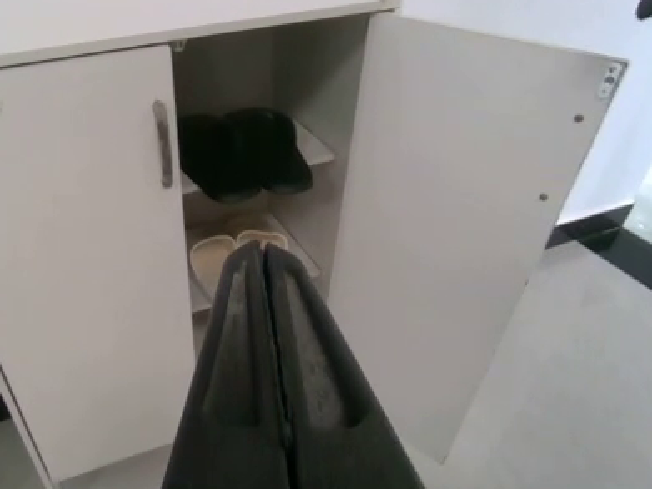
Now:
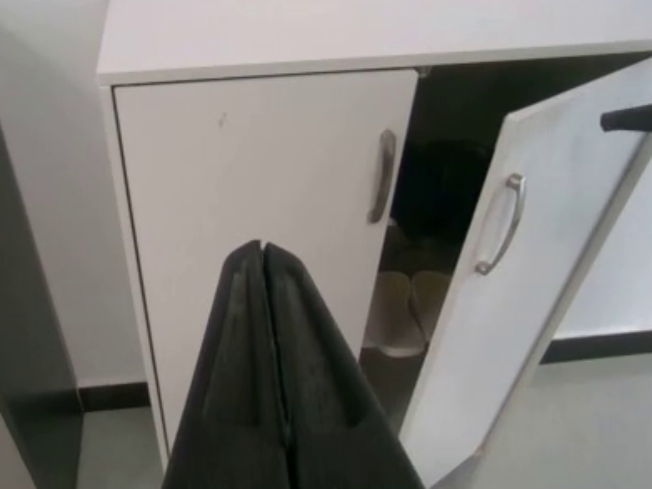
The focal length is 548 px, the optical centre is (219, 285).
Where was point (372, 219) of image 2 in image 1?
[165, 184]
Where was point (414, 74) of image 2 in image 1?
[167, 48]
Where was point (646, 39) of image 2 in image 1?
[352, 4]
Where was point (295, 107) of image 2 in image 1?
[67, 89]
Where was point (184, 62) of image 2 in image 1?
out of view
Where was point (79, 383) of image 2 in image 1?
out of view
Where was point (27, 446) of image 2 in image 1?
out of view
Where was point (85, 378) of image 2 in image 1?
out of view
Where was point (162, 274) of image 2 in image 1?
out of view
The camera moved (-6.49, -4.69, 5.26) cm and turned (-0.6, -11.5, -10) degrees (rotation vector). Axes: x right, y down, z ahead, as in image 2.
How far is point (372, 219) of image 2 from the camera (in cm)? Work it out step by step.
Match in image 1: (165, 184)
Lens distortion: small
Without the rotation = (165, 184) rotated by (0.6, 11.5, 10) degrees = (294, 179)
Shift in x = 294 − 372 = -78 px
Pixels from centre = 294 − 219 = 75 px
Depth = (focal length × move right − pixels from centre × move ahead) / shift = (548 × (-6.49) − 75 × 5.26) / (-78) = (-3556.52 − 394.5) / (-78) = -3951.02 / (-78) = 50.7 cm
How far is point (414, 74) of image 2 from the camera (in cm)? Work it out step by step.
Match in image 1: (167, 48)
Lens distortion: small
Without the rotation = (167, 48) rotated by (0.6, 11.5, 10) degrees = (320, 43)
Shift in x = 320 − 414 = -94 px
Pixels from centre = 320 − 219 = 101 px
Depth = (focal length × move right − pixels from centre × move ahead) / shift = (548 × (-6.49) − 101 × 5.26) / (-94) = (-3556.52 − 531.26) / (-94) = -4087.78 / (-94) = 43.5 cm
